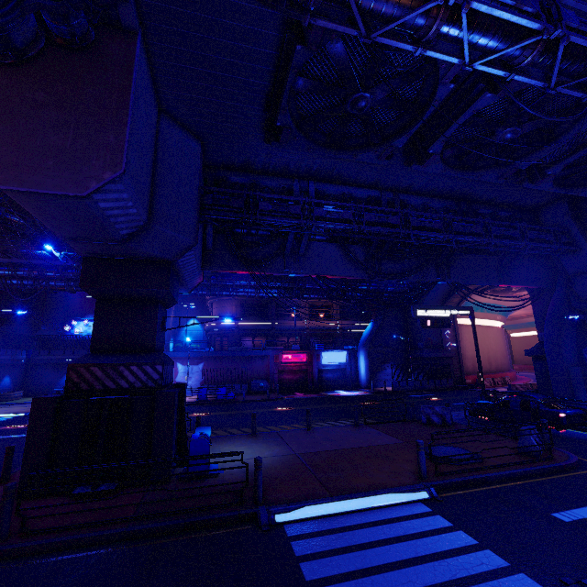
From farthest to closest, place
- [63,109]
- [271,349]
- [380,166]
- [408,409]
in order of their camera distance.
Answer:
[271,349], [408,409], [380,166], [63,109]

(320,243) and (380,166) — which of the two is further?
(320,243)

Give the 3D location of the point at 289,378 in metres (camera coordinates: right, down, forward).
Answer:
(-0.50, 10.32, 35.72)

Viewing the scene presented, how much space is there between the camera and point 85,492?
27.0 feet

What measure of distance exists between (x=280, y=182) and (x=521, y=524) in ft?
48.6

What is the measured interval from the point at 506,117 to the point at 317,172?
25.1 feet

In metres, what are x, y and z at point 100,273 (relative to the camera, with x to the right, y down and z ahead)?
(-6.91, -0.71, 10.51)

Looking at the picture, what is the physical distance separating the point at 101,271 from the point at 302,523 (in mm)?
10127

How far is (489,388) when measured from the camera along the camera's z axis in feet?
111

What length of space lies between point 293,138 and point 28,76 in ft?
23.9

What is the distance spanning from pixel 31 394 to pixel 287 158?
40.0 metres

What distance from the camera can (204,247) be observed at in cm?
1551

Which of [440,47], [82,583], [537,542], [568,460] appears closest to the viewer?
[82,583]

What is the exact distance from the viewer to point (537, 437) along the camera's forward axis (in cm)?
1130

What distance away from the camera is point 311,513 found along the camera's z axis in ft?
23.9

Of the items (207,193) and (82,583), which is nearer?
(82,583)

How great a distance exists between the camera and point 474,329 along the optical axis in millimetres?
22078

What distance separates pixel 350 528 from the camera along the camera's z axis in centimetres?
677

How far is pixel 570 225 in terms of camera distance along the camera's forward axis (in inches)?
676

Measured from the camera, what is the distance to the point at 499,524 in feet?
22.4

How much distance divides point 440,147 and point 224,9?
335 inches

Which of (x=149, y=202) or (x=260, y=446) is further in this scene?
(x=260, y=446)

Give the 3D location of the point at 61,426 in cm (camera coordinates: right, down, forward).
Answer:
(-702, 401, 889)
